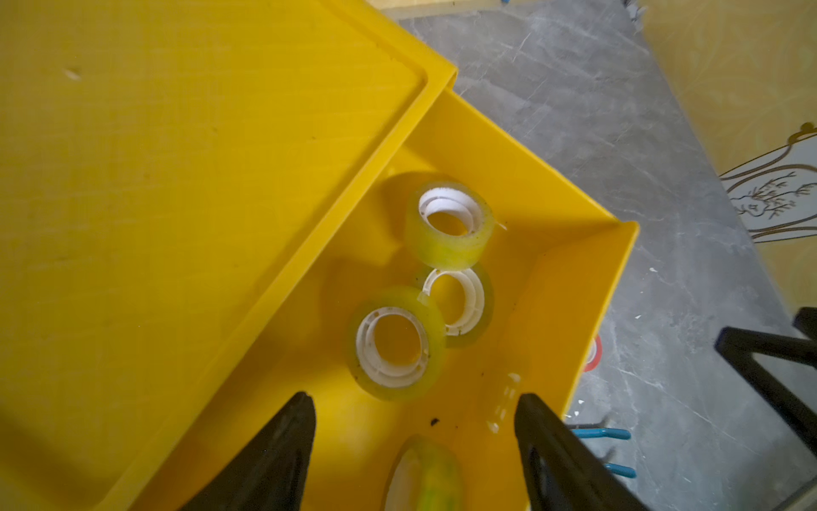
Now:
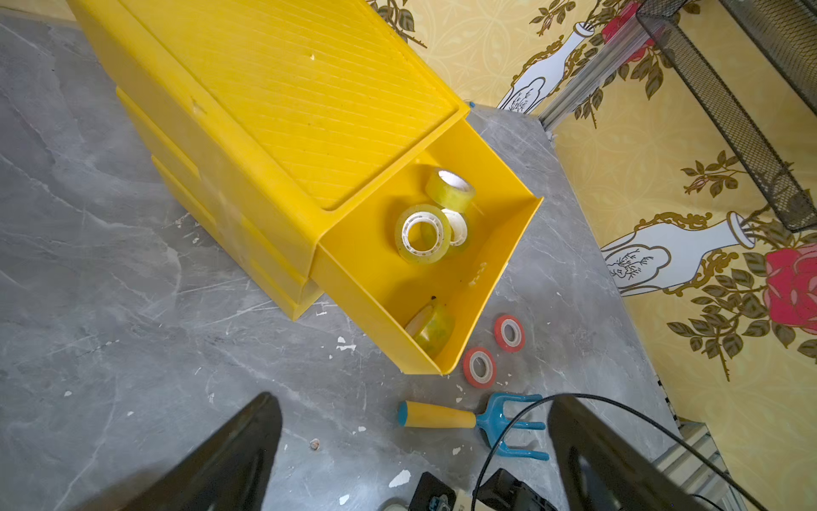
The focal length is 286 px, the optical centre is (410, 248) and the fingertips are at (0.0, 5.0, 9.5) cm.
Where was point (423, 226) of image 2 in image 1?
[395, 320]
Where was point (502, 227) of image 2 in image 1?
[555, 255]
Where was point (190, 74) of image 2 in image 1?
out of view
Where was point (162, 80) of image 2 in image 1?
out of view
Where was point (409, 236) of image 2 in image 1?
[374, 342]
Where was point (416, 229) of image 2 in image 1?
[385, 327]
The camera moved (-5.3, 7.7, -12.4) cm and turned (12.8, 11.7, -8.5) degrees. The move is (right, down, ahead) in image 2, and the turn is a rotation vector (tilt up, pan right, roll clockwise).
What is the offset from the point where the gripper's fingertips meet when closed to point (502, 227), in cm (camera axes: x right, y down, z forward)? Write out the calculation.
Match in image 1: (555, 255)
Lens distortion: small
Without the rotation = (555, 255) rotated by (-12.8, -11.7, 8.5) degrees = (484, 334)
Parallax in y = 334 - 227 = 107 px
Pixels from centre = 334 - 248 = 86 px
Depth = (focal length × move down - pixels from centre × move ahead) / parallax = (286 × 7.7 - 86 × (-12.4)) / 107 = (2202.2 - (-1066.4)) / 107 = 3268.6 / 107 = 30.5 cm
Right of the camera ≈ 9.9 cm
Down from the camera ≈ -2.1 cm
From the fingertips = (right, down, depth) - fingertips = (9.9, -2.1, 30.5) - (0.0, 5.0, 9.5) = (9.9, -7.1, 21.0) cm
Between the fingers? no
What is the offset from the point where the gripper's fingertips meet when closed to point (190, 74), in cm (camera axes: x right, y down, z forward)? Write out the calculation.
Match in image 1: out of view, so can't triangulate
Depth by eye ≈ 16.3 cm
Right of the camera ≈ -12.6 cm
Down from the camera ≈ -9.3 cm
From the fingertips = (right, down, depth) - fingertips = (-12.6, -9.3, 16.3) - (0.0, 5.0, 9.5) = (-12.6, -14.3, 6.8) cm
Between the fingers? no
